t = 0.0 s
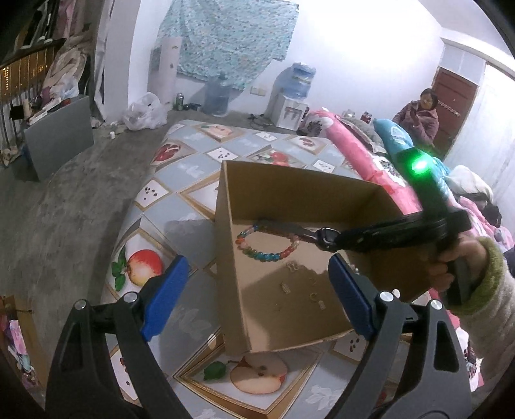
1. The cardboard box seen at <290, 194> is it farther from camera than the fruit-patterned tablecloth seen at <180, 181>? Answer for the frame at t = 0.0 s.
no
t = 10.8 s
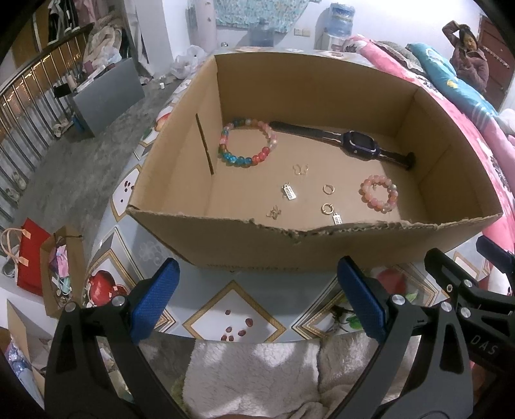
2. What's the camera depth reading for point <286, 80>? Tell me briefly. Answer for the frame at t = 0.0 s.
183.7 cm, roughly.
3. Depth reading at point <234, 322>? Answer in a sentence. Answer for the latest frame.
I'd say 15.2 cm.
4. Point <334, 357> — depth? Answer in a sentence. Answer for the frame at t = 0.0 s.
That's 19.6 cm.
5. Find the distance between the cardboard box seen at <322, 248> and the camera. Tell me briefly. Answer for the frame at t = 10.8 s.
Close to 10.1 cm.
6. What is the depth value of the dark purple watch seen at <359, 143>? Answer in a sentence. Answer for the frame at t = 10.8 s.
I'd say 24.0 cm.
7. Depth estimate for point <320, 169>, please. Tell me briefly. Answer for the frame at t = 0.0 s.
About 54.2 cm from the camera.
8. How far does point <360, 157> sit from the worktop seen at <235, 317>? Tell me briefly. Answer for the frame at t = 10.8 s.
~25.0 cm
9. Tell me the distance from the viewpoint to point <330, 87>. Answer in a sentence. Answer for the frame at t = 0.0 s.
It's 187.8 cm away.
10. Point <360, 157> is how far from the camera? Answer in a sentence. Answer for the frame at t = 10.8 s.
It's 24.5 cm away.
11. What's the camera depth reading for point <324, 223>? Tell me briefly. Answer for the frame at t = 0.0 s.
Estimated at 37.4 cm.
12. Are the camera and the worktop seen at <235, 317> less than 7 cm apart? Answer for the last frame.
no
